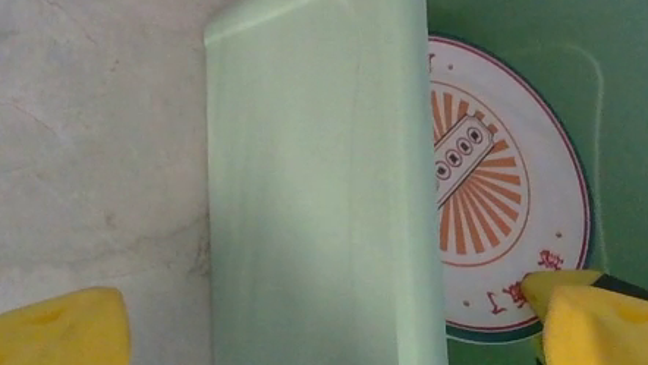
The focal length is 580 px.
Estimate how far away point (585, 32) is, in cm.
37.6
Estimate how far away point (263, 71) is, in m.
0.286
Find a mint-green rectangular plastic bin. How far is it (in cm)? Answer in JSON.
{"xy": [351, 192], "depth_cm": 21.5}
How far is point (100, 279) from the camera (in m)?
0.302
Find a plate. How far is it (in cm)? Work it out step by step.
Pixel: (513, 207)
Endpoints: (505, 65), (521, 339)
Size in the image = sqrt((521 - 505)^2 + (339 - 65)^2) = 274 px
Actual size ≈ 15.4 cm
Depth = focal length * actual size / size in the image = 580 * 15.4 / 274 = 32.6 cm
